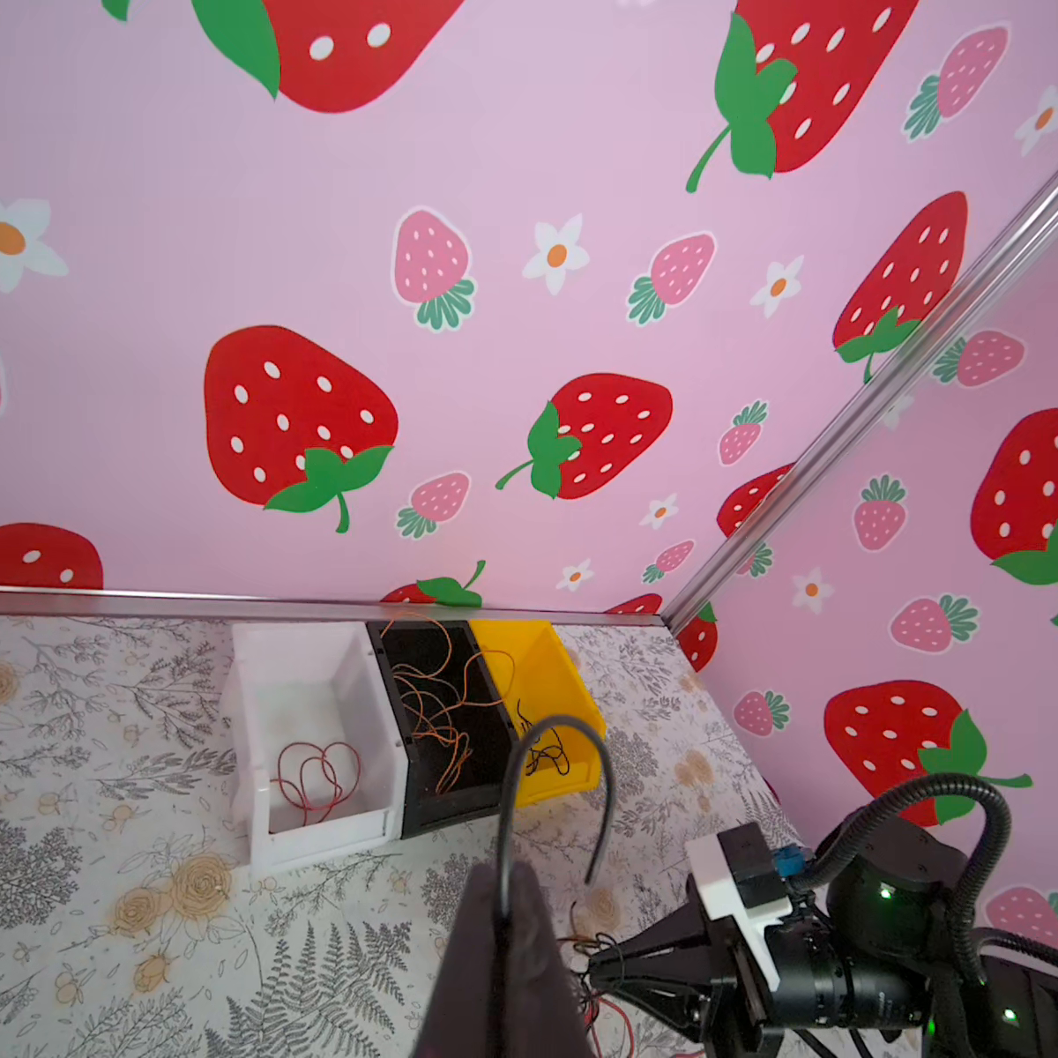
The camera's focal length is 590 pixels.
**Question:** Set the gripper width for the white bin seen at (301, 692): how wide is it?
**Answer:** The span of the white bin seen at (301, 692) from edge to edge is 5.0 in.

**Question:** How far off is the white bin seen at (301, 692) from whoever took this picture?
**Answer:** Along the camera's viewing axis, the white bin seen at (301, 692) is 23.0 in out.

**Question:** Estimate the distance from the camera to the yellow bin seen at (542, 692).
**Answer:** Relative to the camera, the yellow bin seen at (542, 692) sits at a depth of 28.0 in.

